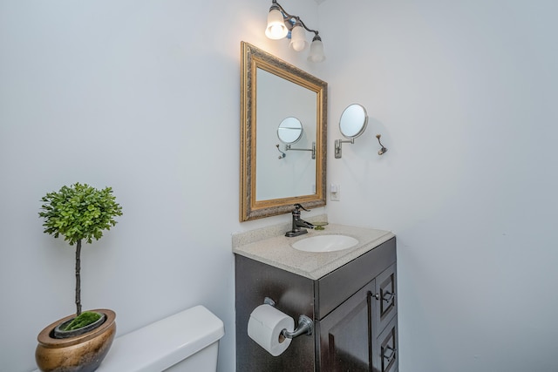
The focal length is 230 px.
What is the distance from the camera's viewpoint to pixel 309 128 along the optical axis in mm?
1580

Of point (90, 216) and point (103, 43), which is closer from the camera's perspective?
point (90, 216)

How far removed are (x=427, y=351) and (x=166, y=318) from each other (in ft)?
4.63

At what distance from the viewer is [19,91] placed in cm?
63

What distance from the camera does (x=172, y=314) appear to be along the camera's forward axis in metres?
0.91

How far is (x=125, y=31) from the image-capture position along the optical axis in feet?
2.65

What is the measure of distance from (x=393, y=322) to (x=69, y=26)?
1.95m

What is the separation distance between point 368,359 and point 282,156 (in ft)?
3.67

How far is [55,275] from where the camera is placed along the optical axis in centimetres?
68

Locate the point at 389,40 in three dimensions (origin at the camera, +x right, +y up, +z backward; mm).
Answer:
(672, 888, -1399)

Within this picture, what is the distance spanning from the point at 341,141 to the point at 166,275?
131 cm

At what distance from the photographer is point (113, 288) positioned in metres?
0.78

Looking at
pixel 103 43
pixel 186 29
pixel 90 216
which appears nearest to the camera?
pixel 90 216

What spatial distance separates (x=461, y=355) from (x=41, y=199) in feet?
6.34

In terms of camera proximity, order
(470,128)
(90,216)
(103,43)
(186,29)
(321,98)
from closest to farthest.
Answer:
(90,216)
(103,43)
(186,29)
(470,128)
(321,98)

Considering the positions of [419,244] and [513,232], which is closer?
[513,232]

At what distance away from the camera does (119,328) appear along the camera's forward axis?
0.79 meters

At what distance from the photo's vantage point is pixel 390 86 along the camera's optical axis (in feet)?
4.60

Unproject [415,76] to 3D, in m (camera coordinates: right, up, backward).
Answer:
(0.78, 0.63, -1.31)

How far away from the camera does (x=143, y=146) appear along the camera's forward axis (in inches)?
33.5

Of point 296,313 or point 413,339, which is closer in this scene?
point 296,313

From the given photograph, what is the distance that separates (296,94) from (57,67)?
3.68 ft

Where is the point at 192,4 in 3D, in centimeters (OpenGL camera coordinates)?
(-37, 78, -98)
